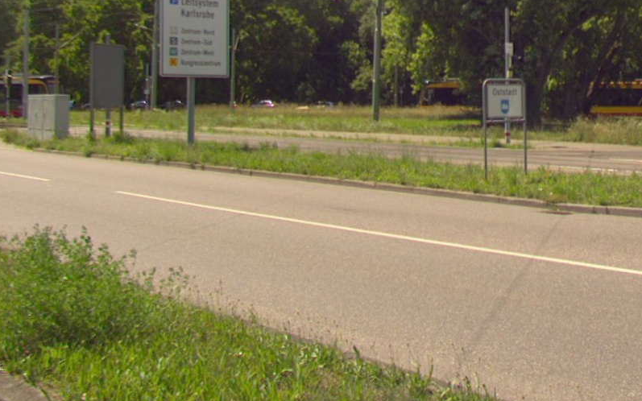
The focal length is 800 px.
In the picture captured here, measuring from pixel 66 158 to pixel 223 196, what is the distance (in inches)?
498

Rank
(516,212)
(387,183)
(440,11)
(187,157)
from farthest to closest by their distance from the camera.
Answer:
(440,11), (187,157), (387,183), (516,212)

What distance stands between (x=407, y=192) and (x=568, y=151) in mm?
11634

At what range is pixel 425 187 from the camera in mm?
14184

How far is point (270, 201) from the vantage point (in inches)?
536

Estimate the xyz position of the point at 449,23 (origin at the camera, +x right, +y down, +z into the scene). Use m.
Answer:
(5.85, -7.82, 36.15)

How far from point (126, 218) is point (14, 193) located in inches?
174

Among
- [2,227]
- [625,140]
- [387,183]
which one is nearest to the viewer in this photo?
[2,227]

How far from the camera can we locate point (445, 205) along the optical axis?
1257 cm

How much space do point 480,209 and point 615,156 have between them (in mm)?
11543

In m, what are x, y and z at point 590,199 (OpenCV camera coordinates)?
(4.08, 0.03, 11.84)

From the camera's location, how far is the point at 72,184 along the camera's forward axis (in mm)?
16667

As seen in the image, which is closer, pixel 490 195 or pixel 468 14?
pixel 490 195

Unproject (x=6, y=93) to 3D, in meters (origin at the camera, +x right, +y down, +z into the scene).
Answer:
(-20.57, -7.25, 58.82)

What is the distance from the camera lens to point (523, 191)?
12752 millimetres

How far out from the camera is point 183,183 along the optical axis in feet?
56.2

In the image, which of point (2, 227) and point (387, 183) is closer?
point (2, 227)

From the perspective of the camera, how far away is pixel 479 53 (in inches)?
1457

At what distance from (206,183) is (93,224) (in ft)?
18.5

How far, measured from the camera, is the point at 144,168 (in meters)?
21.1

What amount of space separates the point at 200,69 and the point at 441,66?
18.0m

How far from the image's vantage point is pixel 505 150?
2504 centimetres

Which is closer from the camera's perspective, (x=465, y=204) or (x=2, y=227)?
(x=2, y=227)
